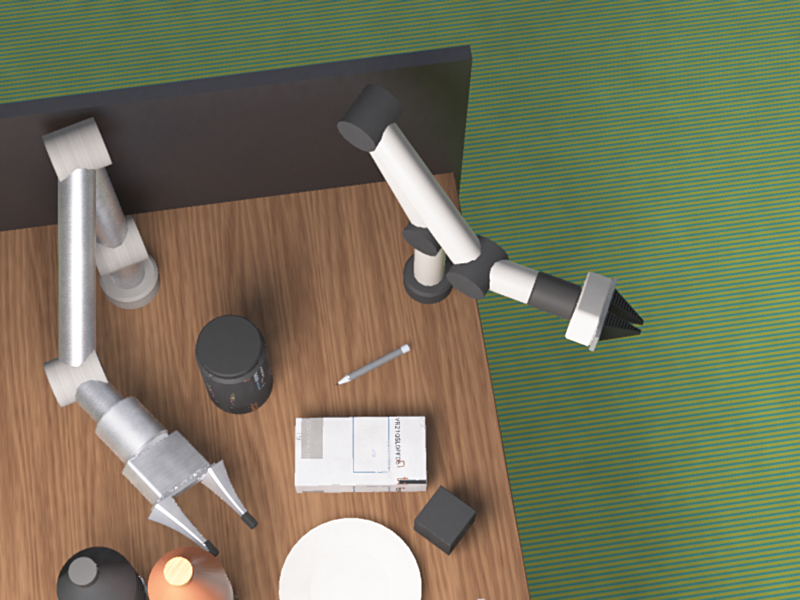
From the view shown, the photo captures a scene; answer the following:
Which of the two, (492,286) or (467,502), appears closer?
(492,286)

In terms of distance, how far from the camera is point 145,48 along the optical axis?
9.629 feet

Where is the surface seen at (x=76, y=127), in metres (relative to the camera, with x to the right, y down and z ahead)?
(-0.388, -0.207, 1.822)

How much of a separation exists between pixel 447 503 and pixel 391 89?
525 mm

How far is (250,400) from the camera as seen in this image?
1971mm

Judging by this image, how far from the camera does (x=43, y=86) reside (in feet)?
9.524

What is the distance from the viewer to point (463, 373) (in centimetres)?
204.1

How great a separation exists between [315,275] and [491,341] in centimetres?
69.4

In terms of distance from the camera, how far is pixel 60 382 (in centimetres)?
187.6

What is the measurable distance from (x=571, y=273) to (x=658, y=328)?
0.608ft

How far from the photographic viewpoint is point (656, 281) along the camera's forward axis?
9.064ft

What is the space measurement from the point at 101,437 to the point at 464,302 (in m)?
0.527

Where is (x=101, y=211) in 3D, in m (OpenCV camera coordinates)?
(-0.371, -0.110, 1.889)

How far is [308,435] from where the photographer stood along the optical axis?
196.8 cm

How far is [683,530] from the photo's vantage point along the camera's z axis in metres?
2.594

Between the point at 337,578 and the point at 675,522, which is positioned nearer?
the point at 337,578

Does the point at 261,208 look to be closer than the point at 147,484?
No
